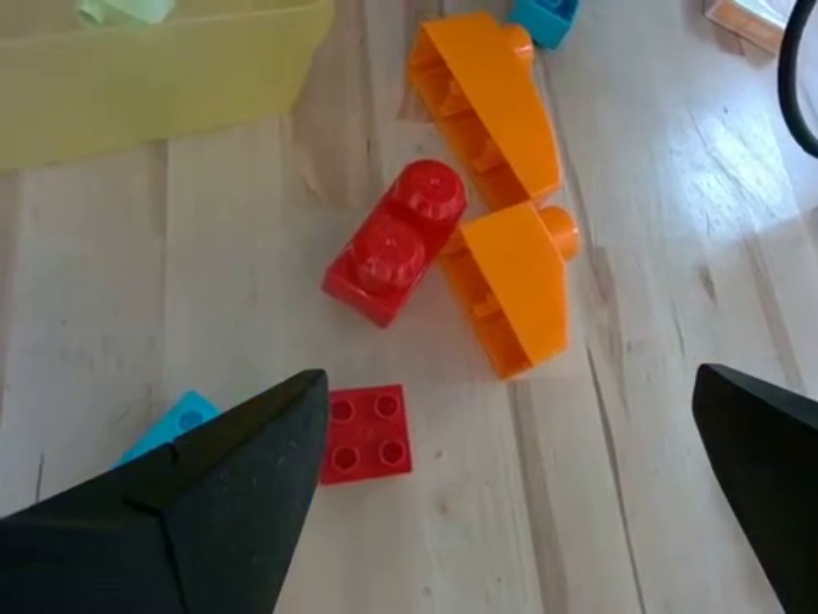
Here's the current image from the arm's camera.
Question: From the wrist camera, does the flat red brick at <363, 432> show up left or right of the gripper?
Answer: left

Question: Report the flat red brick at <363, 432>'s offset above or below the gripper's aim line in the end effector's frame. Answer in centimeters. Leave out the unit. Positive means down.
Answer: 5.4

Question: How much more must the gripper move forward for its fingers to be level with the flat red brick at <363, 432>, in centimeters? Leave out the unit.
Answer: 7.0

